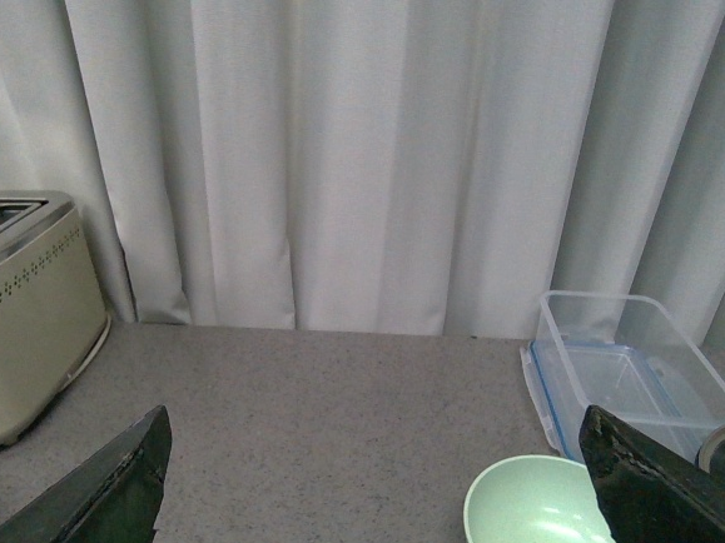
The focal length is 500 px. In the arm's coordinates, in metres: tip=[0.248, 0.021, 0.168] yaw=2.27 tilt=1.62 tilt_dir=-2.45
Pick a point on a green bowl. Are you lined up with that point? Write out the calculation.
Green bowl: pixel (544, 532)
Where the gripper would land if lowered vertically: below the picture
Gap right in the picture: about 0.157 m
Gap up in the picture: about 0.185 m
Picture right, in the arm's axes = (cos(yaw), sin(yaw)) = (cos(2.27), sin(2.27)) = (-0.644, 0.765)
Picture up, in the arm's axes = (-sin(yaw), cos(yaw)) = (-0.765, -0.644)
Move = gap right * picture right + gap up * picture up = 0.157 * (-0.644, 0.765) + 0.185 * (-0.765, -0.644) = (-0.243, 0.001) m
New position = tip + move = (0.248, 0.021) + (-0.243, 0.001) = (0.005, 0.022) m
Distance to move = sqrt((-0.243)^2 + 0.001^2) = 0.243 m
Lined up (within 0.02 m)? 0.243 >= 0.02, so no
